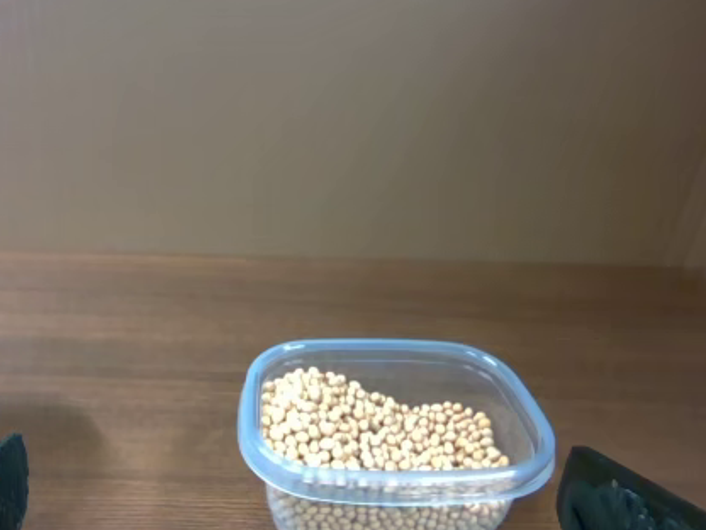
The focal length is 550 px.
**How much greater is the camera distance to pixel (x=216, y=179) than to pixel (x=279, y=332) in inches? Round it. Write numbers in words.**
four inches

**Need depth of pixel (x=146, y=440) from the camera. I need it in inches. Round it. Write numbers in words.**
fourteen inches

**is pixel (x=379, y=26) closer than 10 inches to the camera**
no

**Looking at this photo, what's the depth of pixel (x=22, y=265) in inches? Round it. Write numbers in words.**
twenty-two inches

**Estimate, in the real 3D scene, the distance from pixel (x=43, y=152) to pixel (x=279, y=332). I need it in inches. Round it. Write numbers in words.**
thirteen inches

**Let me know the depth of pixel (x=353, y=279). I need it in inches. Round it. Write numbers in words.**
twenty-four inches

